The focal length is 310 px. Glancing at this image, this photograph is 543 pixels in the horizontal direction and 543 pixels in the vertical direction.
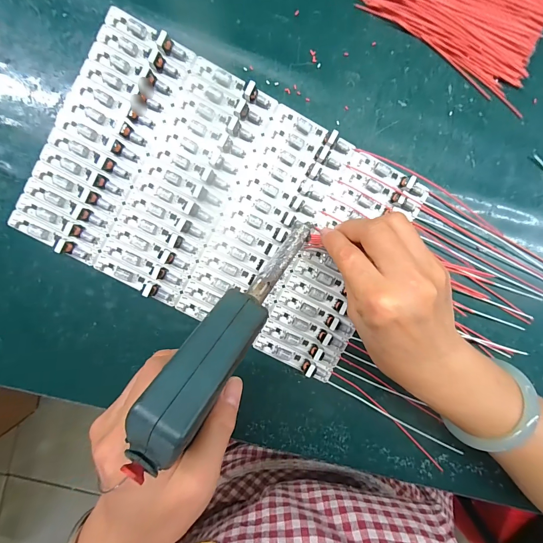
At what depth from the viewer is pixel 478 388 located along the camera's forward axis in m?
0.21

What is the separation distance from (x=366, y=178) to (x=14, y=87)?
0.29 metres

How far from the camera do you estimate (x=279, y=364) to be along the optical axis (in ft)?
0.91

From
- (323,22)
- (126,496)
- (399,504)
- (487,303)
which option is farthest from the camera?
(487,303)

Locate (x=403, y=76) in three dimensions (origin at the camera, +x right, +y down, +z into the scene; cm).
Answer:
(11.2, -16.5, 25.5)

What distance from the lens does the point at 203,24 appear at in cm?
24.3

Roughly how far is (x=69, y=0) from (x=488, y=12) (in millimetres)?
332

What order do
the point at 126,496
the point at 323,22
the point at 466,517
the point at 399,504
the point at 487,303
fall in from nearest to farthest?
1. the point at 126,496
2. the point at 399,504
3. the point at 323,22
4. the point at 487,303
5. the point at 466,517

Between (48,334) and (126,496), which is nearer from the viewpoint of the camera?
(126,496)

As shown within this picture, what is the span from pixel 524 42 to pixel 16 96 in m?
0.41

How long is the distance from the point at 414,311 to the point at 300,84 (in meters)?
0.20

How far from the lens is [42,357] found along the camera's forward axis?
26.6 cm

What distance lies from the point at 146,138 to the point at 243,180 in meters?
0.09

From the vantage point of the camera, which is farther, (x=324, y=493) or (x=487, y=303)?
(x=487, y=303)

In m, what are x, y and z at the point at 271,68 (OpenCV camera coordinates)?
(0.000, -0.166, 0.250)

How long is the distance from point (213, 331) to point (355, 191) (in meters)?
0.18

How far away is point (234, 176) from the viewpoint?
0.840 ft

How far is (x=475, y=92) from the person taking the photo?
259mm

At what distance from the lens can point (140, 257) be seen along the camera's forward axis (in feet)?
0.85

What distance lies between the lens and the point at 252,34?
0.25 m

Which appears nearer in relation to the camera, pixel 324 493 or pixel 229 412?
pixel 229 412

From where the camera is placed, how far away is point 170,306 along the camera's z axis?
26.8 cm

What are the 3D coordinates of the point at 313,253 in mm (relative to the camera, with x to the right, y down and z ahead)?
(37, -16, 266)
